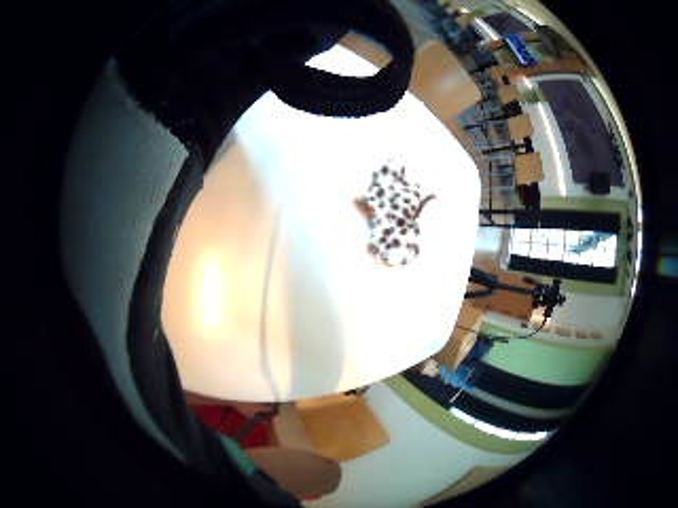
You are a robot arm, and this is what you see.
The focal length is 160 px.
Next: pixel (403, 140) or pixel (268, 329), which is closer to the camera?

pixel (268, 329)

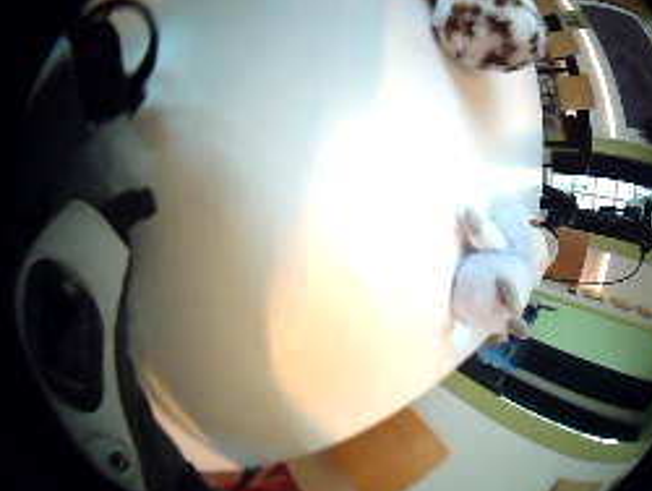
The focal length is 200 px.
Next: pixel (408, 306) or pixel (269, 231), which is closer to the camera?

pixel (269, 231)

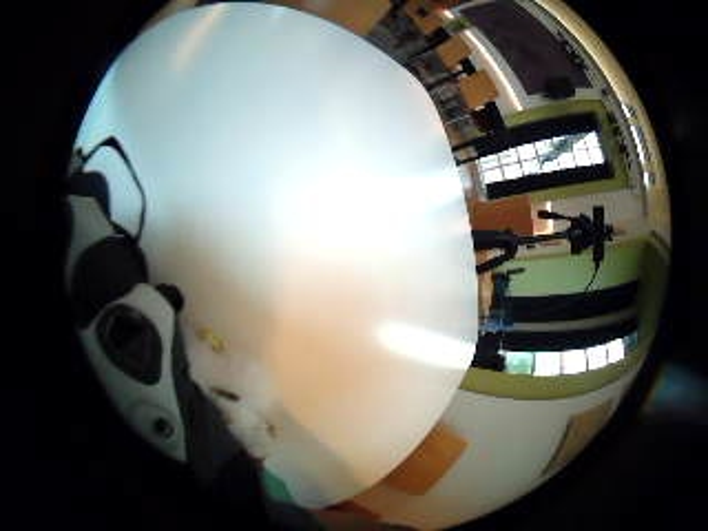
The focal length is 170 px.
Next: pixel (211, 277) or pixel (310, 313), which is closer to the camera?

pixel (211, 277)

